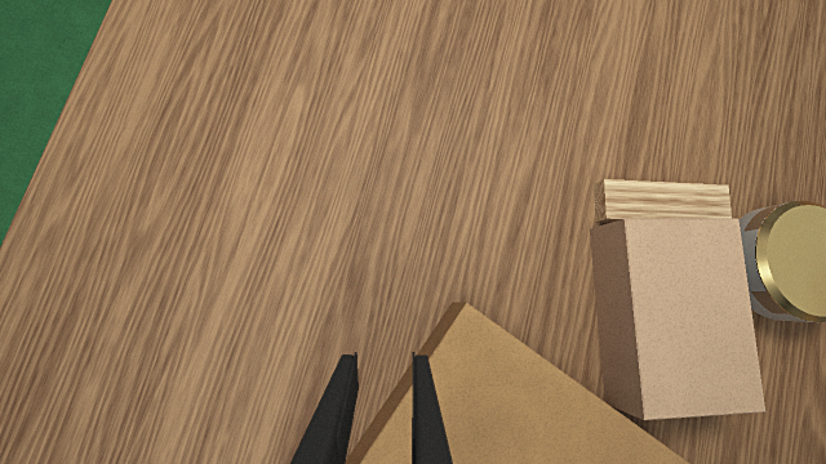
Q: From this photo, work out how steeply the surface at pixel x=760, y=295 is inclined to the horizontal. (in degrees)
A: 90
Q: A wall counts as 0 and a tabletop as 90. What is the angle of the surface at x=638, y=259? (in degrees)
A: 90
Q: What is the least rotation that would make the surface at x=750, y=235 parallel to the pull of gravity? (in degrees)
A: 0
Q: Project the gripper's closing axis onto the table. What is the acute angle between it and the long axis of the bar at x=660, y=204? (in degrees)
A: 1
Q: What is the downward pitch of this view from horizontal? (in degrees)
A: 79
